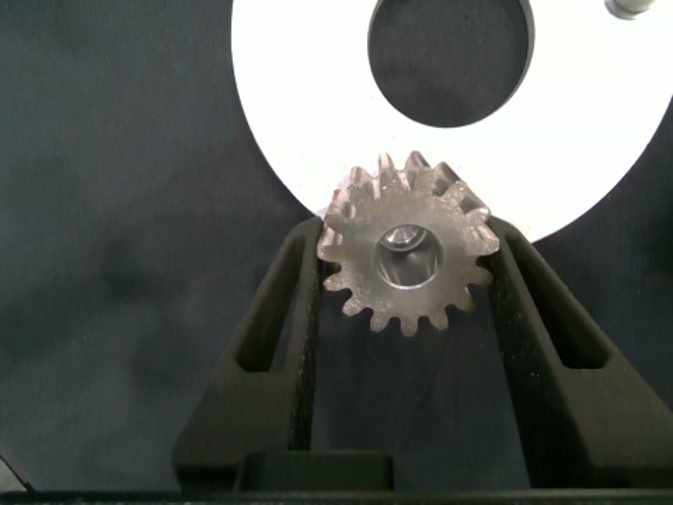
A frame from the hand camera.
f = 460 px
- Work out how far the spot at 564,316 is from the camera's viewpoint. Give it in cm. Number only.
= 8.7
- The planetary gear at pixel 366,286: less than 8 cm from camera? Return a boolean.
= false
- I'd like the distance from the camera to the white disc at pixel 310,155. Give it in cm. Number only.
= 15.0
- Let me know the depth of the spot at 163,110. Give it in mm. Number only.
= 163
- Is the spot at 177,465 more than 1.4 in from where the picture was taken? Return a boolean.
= true
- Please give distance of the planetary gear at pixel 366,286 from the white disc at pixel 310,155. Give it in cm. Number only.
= 6.2
